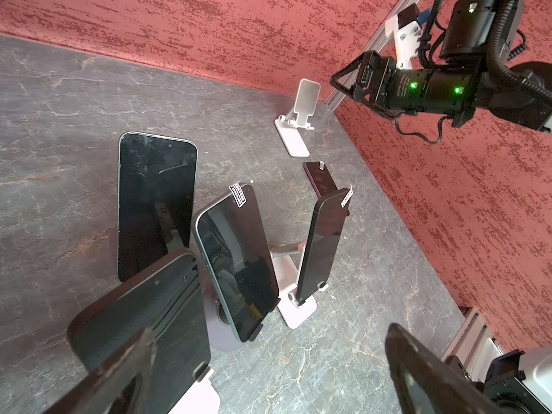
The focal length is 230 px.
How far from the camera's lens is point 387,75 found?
365 mm

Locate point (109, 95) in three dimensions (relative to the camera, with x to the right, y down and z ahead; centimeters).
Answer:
(-28.4, -17.8, 38.8)

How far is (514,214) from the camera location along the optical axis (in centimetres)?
55.2

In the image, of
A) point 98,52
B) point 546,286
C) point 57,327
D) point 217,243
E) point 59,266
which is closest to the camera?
point 217,243

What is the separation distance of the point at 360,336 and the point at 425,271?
12.53 inches

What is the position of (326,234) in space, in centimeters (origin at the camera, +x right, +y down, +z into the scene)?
(6.3, 3.1, 29.1)

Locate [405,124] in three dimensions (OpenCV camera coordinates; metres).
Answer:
(0.387, -0.231, 0.704)

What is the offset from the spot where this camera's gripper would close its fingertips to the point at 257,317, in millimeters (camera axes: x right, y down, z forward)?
(-17, 63, 161)

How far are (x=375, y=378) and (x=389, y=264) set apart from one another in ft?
0.782

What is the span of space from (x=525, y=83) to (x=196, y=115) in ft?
1.588

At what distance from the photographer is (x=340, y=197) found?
279mm

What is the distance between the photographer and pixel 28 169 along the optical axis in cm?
27.5

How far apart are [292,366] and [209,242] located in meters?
0.232

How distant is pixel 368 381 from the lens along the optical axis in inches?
14.52

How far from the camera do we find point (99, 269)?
0.862 ft

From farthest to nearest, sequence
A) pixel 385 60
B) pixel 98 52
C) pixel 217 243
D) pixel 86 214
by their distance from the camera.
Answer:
1. pixel 98 52
2. pixel 385 60
3. pixel 86 214
4. pixel 217 243

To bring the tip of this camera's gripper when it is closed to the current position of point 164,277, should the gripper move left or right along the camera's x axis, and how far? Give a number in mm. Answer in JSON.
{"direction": "left", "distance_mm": 63}

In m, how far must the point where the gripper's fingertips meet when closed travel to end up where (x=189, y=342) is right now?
0.126

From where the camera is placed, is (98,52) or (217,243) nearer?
(217,243)

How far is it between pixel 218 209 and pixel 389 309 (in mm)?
435

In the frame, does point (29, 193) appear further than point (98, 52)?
No

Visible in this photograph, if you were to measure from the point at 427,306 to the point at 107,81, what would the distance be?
0.775m

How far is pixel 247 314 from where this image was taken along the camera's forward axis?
0.241 metres

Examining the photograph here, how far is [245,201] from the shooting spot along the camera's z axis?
219 millimetres

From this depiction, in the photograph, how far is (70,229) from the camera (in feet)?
0.876

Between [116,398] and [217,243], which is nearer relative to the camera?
[116,398]

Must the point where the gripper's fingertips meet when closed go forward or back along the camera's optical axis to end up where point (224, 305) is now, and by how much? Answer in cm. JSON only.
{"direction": "forward", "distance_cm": 12.1}
